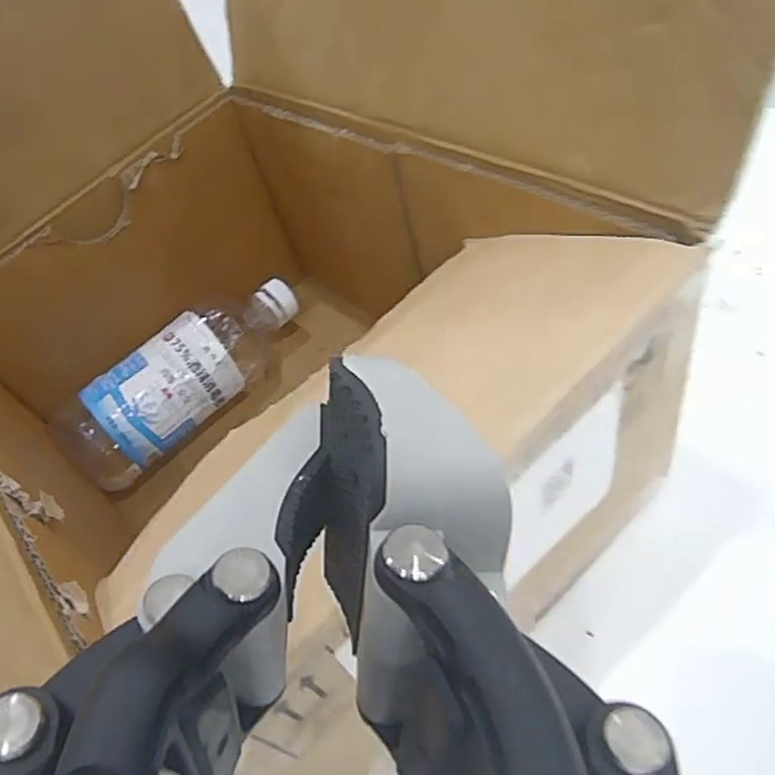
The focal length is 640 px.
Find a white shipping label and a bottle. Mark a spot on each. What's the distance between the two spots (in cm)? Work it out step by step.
White shipping label: at (568, 477), depth ~ 22.8 cm
Bottle: at (206, 357), depth ~ 41.0 cm
Offset in the image plane ~ 17.8 cm
Depth offset = 41.0 - 22.8 = 18.2 cm
Straight-line distance = sqrt(offset in the image plane**2 + depth offset**2) = sqrt(17.8**2 + 18.2**2) = 25.5 cm
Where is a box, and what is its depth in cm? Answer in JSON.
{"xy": [510, 24], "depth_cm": 22.4}
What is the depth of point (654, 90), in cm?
19.5
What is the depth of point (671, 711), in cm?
26.7
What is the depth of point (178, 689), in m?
0.07
